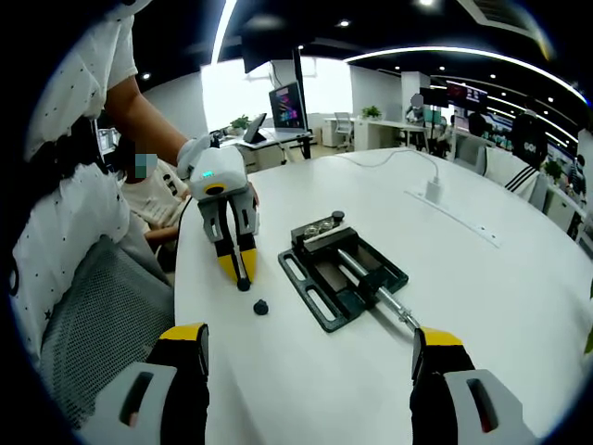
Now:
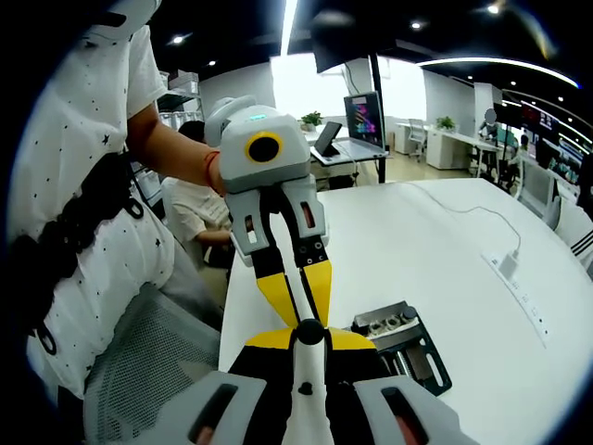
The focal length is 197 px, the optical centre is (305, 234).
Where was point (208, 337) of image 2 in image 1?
[162, 292]
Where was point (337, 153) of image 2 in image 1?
[264, 139]
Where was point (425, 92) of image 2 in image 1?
[351, 86]
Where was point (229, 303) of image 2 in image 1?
[179, 262]
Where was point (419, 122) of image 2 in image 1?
[345, 115]
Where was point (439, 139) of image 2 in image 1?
[365, 127]
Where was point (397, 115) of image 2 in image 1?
[323, 111]
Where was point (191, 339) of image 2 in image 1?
[147, 292]
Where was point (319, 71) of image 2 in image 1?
[246, 72]
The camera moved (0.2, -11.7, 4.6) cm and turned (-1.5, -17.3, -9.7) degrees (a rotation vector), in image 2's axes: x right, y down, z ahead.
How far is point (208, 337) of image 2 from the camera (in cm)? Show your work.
Match in image 1: (162, 292)
Lens distortion: too large to triangulate
Depth ~ 26.2 cm
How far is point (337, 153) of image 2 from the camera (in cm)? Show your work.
Match in image 1: (264, 139)
Lens distortion: too large to triangulate
Depth ~ 70.8 cm
